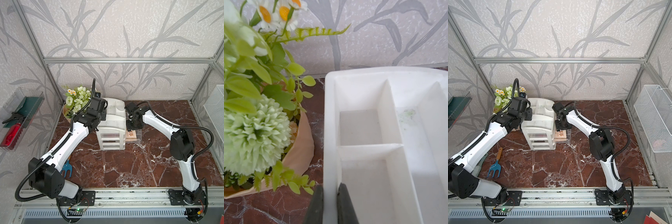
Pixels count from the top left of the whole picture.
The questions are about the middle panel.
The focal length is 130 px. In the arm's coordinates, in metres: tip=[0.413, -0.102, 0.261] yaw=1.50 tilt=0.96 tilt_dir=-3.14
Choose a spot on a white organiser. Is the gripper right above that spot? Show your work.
White organiser: at (406, 75)
Spot straight below the gripper: (331, 191)
Error right in the picture ≈ 0.076 m
Error up in the picture ≈ 0.094 m
Picture right, in the arm's axes = (cos(yaw), sin(yaw)) = (cos(1.50), sin(1.50)) = (0.071, 0.997)
Picture up, in the arm's axes = (-sin(yaw), cos(yaw)) = (-0.997, 0.071)
Move = error right * picture right + error up * picture up = 0.076 * (0.071, 0.997) + 0.094 * (-0.997, 0.071) = (-0.088, 0.082) m
Target = tip + move = (0.413, -0.102) + (-0.088, 0.082) = (0.325, -0.020) m
Length of the move = sqrt((-0.088)^2 + 0.082^2) = 0.120 m
Lined up (within 0.02 m)? 0.120 >= 0.02, so no
